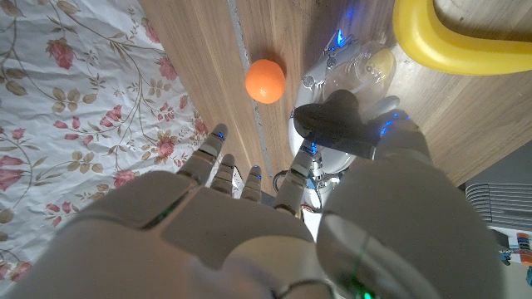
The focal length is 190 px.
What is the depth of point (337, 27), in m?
0.264
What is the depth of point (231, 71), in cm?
42.9
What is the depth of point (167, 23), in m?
0.416
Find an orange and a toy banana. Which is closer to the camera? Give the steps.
Orange: pixel (265, 80), depth ≈ 32.7 cm
Toy banana: pixel (457, 41), depth ≈ 20.3 cm
Depths: 20.3 < 32.7
Closer: toy banana
